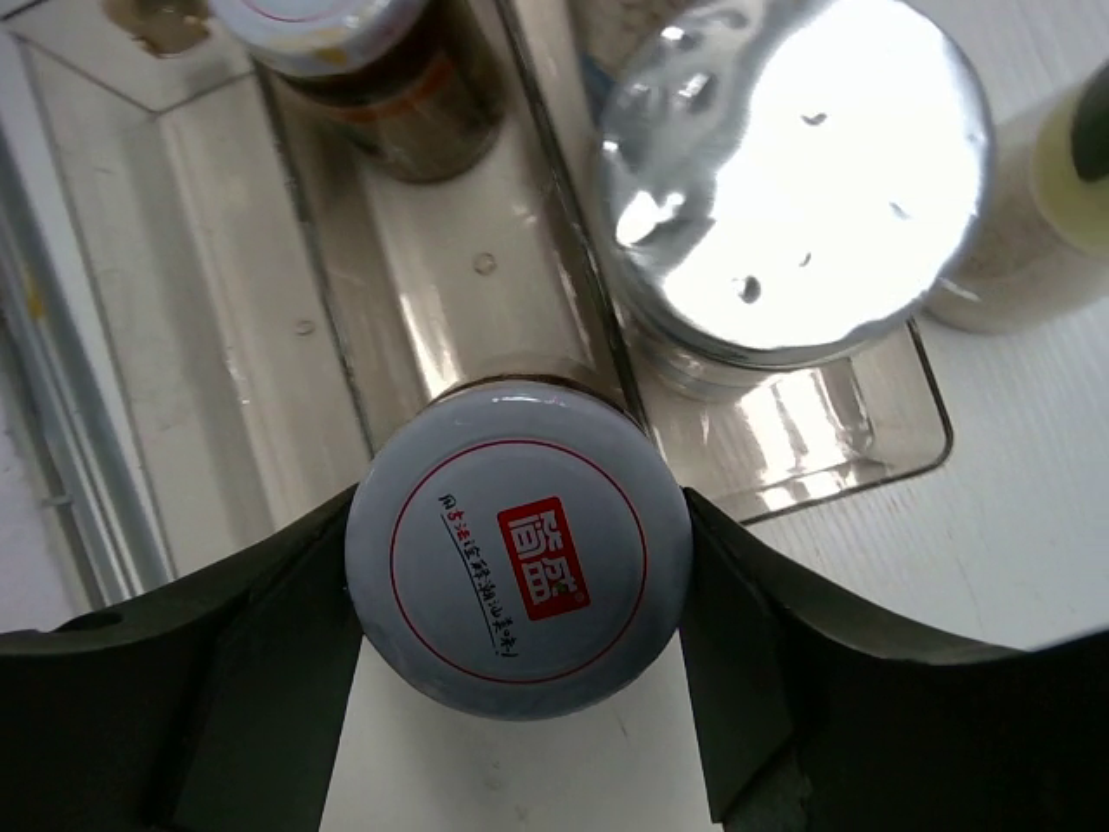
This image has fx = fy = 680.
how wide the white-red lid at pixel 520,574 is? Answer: 5.8 centimetres
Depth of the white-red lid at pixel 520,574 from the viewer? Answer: 11.2 centimetres
